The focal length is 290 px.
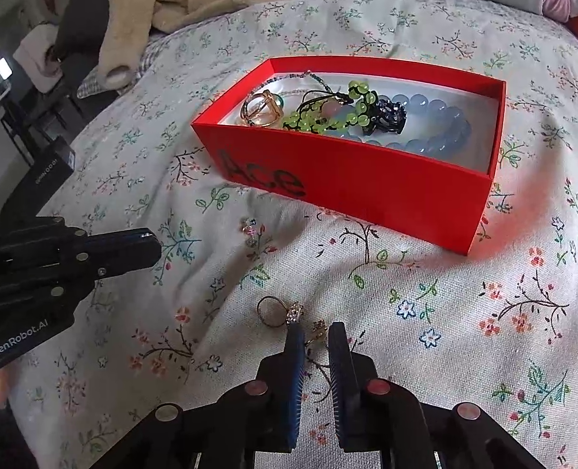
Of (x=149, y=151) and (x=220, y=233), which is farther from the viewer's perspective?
(x=149, y=151)

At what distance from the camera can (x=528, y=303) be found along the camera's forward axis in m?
0.107

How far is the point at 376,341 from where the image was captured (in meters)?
0.122

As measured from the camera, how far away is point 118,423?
0.127 metres

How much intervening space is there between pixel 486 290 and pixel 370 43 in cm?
33.7

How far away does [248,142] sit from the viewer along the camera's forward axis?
161mm

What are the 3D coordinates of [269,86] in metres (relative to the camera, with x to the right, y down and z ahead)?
(-0.018, -0.119, 0.214)

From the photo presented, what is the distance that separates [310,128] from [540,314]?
0.156 metres

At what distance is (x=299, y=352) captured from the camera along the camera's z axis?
0.096 meters

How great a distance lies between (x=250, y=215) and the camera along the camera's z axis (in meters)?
0.192

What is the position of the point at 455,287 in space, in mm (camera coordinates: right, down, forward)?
(77, 24, 118)

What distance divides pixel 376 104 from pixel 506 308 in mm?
122

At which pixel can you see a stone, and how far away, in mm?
[278,311], 142 mm

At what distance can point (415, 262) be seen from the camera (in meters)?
0.136

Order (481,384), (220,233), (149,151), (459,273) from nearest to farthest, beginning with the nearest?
(481,384), (459,273), (220,233), (149,151)

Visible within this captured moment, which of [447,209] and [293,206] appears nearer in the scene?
[447,209]

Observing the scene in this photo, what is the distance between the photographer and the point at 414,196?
12.0cm

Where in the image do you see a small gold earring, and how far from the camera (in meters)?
(316,331), 0.133 meters

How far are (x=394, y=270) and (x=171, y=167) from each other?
197mm
